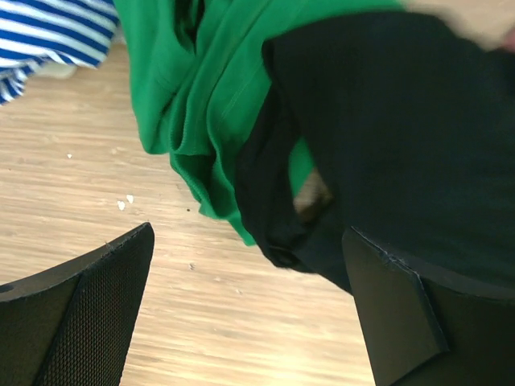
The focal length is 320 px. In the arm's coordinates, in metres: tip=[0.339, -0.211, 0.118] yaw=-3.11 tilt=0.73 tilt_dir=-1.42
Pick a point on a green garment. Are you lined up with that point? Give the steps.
Green garment: pixel (201, 82)
Going straight down, the gripper lands at: (261, 209)
Error right in the picture ≈ -0.033 m
Error up in the picture ≈ 0.077 m
Picture right, in the arm's axes = (cos(yaw), sin(yaw)) = (cos(-3.11), sin(-3.11)) = (-1.000, -0.032)
Picture up, in the arm's axes = (-sin(yaw), cos(yaw)) = (0.032, -1.000)
Move = error right · picture right + error up · picture up = -0.033 · (-1.000, -0.032) + 0.077 · (0.032, -1.000) = (0.035, -0.076) m
New position = tip + move = (0.339, -0.211) + (0.035, -0.076) = (0.374, -0.287) m
Distance to move = √(0.035² + (-0.076)²) = 0.084 m
Lined up (within 0.02 m)? 0.084 ≥ 0.02, so no
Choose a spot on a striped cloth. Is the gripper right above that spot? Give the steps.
Striped cloth: pixel (42, 31)
Going straight down, the gripper lands at: (261, 209)
Error right in the picture ≈ -0.123 m
Error up in the picture ≈ 0.106 m
Picture right, in the arm's axes = (cos(yaw), sin(yaw)) = (cos(-3.11), sin(-3.11)) = (-1.000, -0.032)
Picture up, in the arm's axes = (-sin(yaw), cos(yaw)) = (0.032, -1.000)
Move = error right · picture right + error up · picture up = -0.123 · (-1.000, -0.032) + 0.106 · (0.032, -1.000) = (0.126, -0.102) m
New position = tip + move = (0.339, -0.211) + (0.126, -0.102) = (0.465, -0.313) m
Distance to move = √(0.126² + (-0.102)²) = 0.162 m
Lined up (within 0.02 m)? 0.162 ≥ 0.02, so no
